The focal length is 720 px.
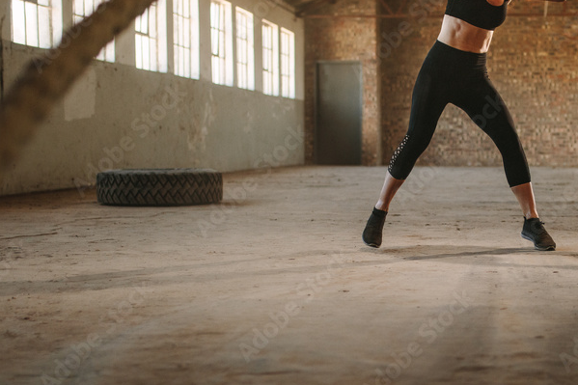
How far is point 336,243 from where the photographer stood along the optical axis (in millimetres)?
4208

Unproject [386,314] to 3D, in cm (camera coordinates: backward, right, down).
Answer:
(-240, 33, 40)

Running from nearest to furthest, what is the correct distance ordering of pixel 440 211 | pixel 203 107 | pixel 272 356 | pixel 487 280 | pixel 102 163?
pixel 272 356
pixel 487 280
pixel 440 211
pixel 102 163
pixel 203 107

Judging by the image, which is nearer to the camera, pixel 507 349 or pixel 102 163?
pixel 507 349

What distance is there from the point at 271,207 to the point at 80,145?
3992 mm

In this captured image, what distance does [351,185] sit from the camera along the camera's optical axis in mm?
10267

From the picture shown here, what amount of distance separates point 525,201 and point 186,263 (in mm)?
1850

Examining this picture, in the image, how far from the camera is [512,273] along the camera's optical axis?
10.2ft

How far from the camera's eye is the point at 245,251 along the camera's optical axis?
395 cm

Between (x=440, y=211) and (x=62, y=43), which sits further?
(x=440, y=211)

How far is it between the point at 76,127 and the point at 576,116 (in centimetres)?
1355

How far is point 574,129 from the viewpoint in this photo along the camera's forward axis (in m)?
18.4

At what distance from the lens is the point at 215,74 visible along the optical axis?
14.1 metres

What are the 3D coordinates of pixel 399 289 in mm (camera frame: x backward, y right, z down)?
(-2798, 428, 379)

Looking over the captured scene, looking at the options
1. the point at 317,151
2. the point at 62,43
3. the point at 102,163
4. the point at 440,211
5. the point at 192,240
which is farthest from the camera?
the point at 317,151

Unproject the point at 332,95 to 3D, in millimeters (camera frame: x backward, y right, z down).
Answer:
(-19218, 1163, -2598)

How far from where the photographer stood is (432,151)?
62.6 feet

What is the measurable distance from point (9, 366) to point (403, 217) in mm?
4111

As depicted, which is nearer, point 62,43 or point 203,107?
point 62,43

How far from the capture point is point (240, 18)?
1538 centimetres

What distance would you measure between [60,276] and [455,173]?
11701mm

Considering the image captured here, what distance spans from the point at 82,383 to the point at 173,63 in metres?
10.9

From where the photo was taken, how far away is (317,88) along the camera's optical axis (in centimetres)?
1931
